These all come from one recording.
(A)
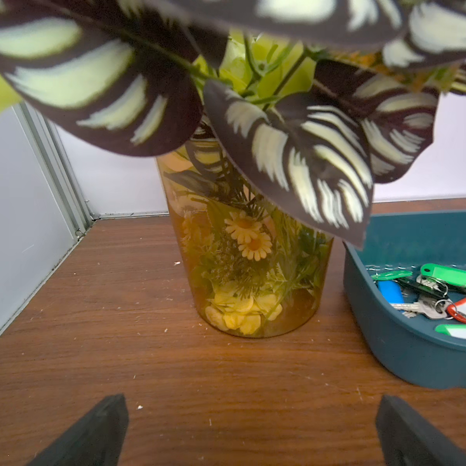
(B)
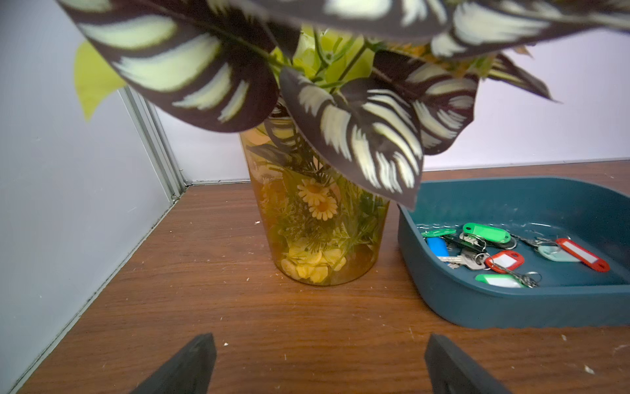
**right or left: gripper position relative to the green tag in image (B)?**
left

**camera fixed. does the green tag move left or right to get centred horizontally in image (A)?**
left

